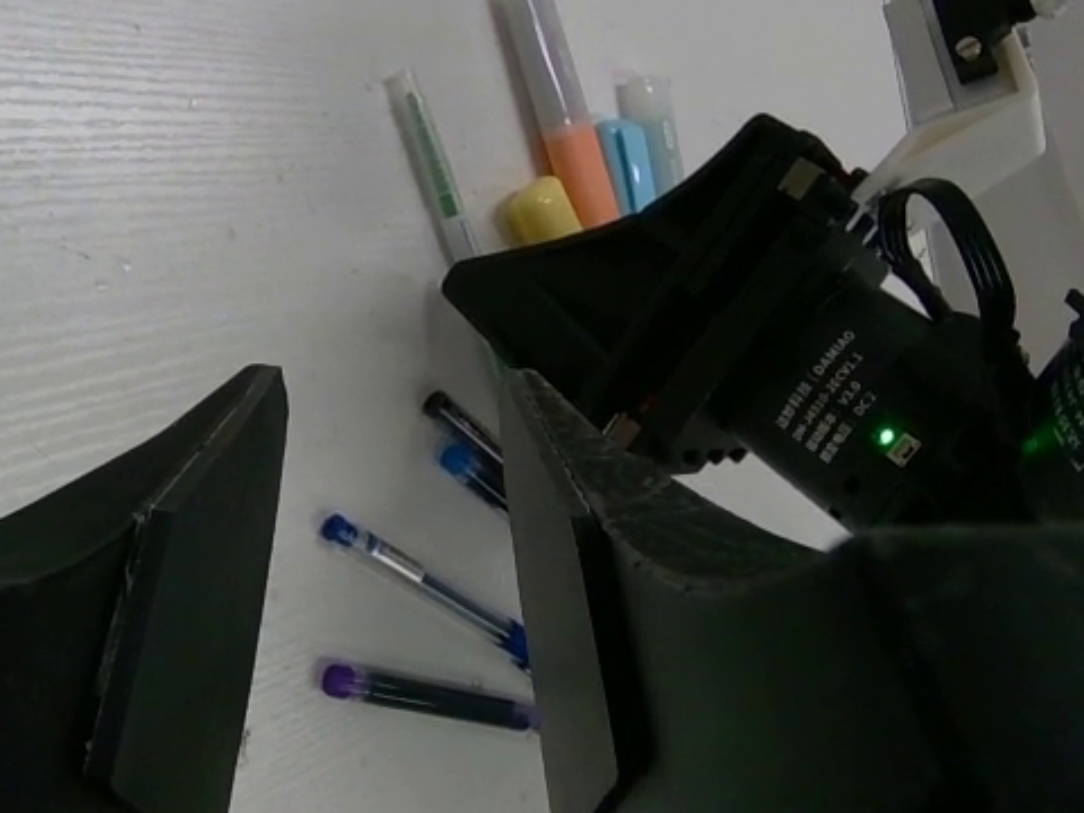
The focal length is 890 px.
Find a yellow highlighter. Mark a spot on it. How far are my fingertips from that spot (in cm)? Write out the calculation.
Where the fingertips would meet: pixel (389, 384), depth ~ 14.9 cm
Yellow highlighter: pixel (540, 213), depth ~ 32.3 cm
Ahead = object depth - fingertip depth = 32.3 - 14.9 = 17.4 cm
Right of the fingertips ~ 4.8 cm
Down from the fingertips ~ -4.4 cm
Distance = sqrt(ahead**2 + right**2 + down**2) = sqrt(17.4**2 + 4.8**2 + (-4.4)**2) = 18.6 cm
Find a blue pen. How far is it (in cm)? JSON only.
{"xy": [339, 529], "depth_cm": 26.6}
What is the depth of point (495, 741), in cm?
30.3
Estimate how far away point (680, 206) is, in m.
0.237
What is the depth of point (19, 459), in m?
0.215
